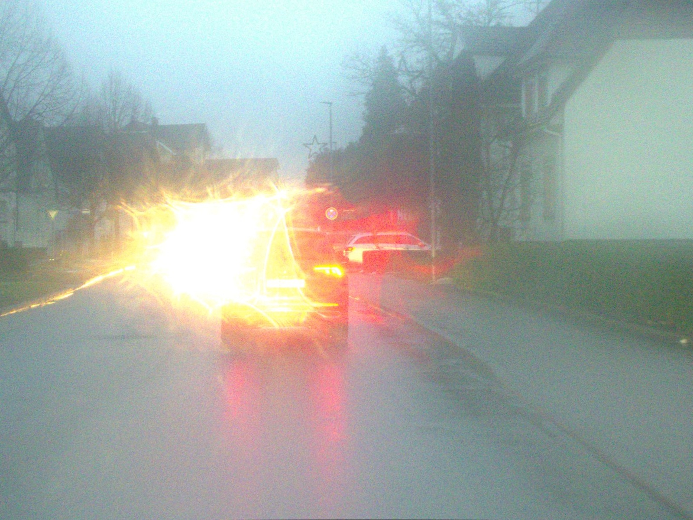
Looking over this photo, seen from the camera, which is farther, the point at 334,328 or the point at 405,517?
the point at 334,328

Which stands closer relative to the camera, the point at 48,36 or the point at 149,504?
the point at 149,504

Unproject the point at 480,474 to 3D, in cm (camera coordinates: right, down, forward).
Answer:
(89, 141, 982)

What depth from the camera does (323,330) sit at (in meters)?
20.0

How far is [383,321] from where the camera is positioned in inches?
786

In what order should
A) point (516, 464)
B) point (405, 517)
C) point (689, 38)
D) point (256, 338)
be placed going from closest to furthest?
point (405, 517), point (516, 464), point (256, 338), point (689, 38)

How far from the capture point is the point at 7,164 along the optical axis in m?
50.6

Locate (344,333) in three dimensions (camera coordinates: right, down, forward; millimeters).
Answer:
(-30, 979, 19987)

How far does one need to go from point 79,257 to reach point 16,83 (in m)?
16.0

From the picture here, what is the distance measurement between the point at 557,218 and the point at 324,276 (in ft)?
84.4

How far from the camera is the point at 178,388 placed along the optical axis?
1503cm

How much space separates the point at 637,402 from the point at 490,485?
4.17 metres

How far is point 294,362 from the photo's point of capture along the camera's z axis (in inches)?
787

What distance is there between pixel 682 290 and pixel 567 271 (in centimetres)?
702

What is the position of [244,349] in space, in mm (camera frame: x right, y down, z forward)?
(-1371, 1191, 19928)

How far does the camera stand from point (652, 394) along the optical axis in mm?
13295

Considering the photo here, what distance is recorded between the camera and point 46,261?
170 ft

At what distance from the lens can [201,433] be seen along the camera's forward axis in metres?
11.7

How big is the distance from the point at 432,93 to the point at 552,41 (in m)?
3.90

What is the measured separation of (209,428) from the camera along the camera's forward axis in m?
12.1

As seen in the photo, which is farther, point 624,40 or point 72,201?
point 72,201

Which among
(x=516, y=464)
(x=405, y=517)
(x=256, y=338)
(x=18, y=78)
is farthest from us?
(x=18, y=78)

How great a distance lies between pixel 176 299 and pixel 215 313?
0.56 metres
